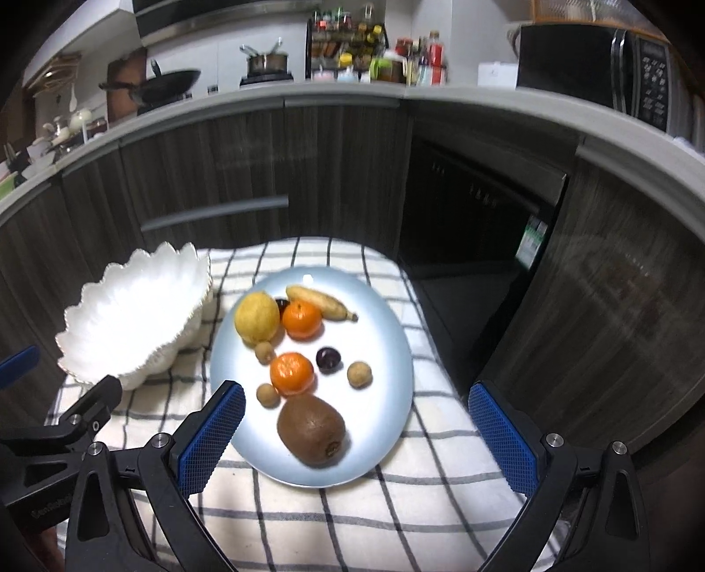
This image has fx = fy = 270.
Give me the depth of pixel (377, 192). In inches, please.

around 35.6 inches

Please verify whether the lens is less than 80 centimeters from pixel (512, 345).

yes

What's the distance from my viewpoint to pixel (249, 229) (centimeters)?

around 89.1 centimeters

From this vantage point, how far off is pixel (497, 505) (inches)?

around 6.7 inches

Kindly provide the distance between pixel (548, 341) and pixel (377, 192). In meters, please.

around 0.746 meters

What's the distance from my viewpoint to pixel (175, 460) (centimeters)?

around 5.7 centimeters

